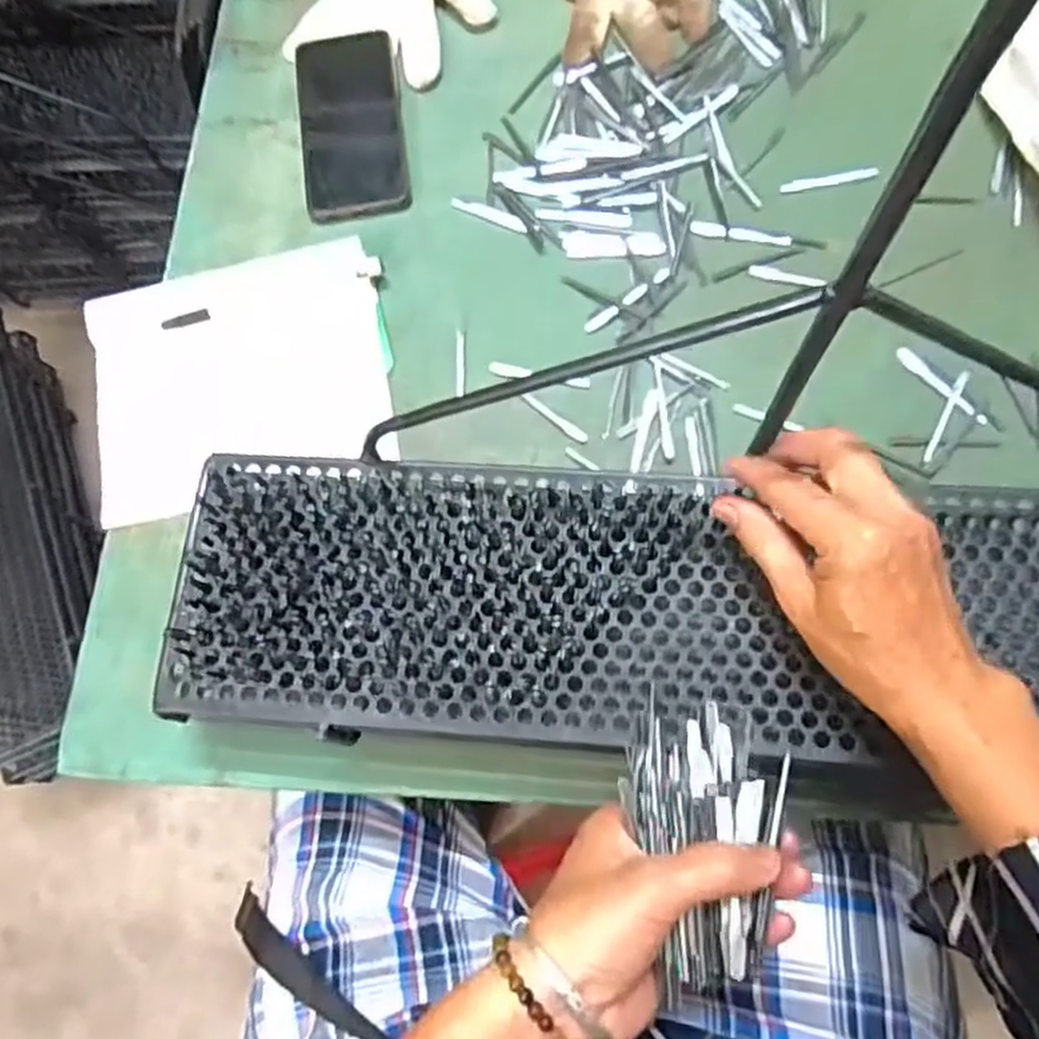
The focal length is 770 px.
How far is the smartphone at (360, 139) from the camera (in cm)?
57.2
